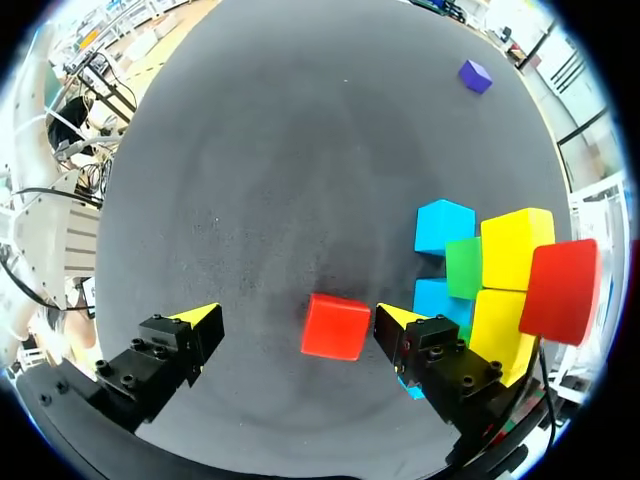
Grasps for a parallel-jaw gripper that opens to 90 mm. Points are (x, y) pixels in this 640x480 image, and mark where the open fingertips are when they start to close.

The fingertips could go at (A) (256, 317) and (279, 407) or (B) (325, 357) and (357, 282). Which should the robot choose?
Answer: B

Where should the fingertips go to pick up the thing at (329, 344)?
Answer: [[287, 311], [373, 325]]

